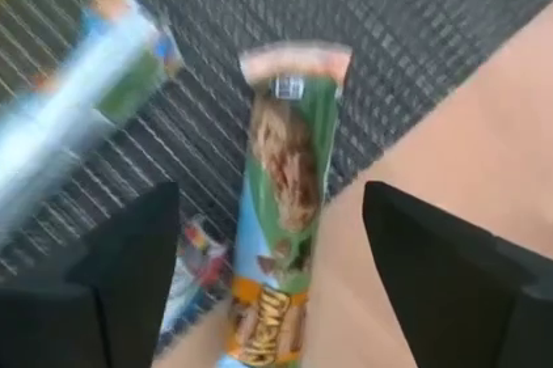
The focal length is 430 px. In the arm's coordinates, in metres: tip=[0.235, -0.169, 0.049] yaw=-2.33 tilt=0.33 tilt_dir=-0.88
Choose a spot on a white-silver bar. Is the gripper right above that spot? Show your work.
White-silver bar: at (32, 166)
Going straight down, the gripper lands at: (248, 178)
Offset right in the image ≈ -0.080 m
Offset up in the image ≈ 0.006 m
Image right, in the arm's axes = (cos(yaw), sin(yaw)) = (cos(-2.33), sin(-2.33)) = (-0.688, -0.725)
Image up, in the arm's axes = (-sin(yaw), cos(yaw)) = (0.725, -0.688)
Move = offset right * image right + offset up * image up = -0.080 * (-0.688, -0.725) + 0.006 * (0.725, -0.688) = (0.059, 0.054) m
Goal = tip + move = (0.235, -0.169) + (0.059, 0.054) = (0.294, -0.115) m
Length of the move = sqrt(0.059^2 + 0.054^2) = 0.080 m
Lined up (within 0.02 m)? 0.080 >= 0.02, so no
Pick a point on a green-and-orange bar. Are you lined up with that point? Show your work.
Green-and-orange bar: at (286, 194)
Going straight down, the gripper lands at: (248, 178)
Offset right in the image ≈ 0.014 m
Offset up in the image ≈ -0.005 m
Image right, in the arm's axes = (cos(yaw), sin(yaw)) = (cos(-2.33), sin(-2.33)) = (-0.688, -0.725)
Image up, in the arm's axes = (-sin(yaw), cos(yaw)) = (0.725, -0.688)
Move = offset right * image right + offset up * image up = 0.014 * (-0.688, -0.725) + (-0.005) * (0.725, -0.688) = (-0.013, -0.007) m
Goal = tip + move = (0.235, -0.169) + (-0.013, -0.007) = (0.222, -0.176) m
Length of the move = sqrt((-0.013)^2 + (-0.007)^2) = 0.015 m
Lined up (within 0.02 m)? 0.015 < 0.02, so yes
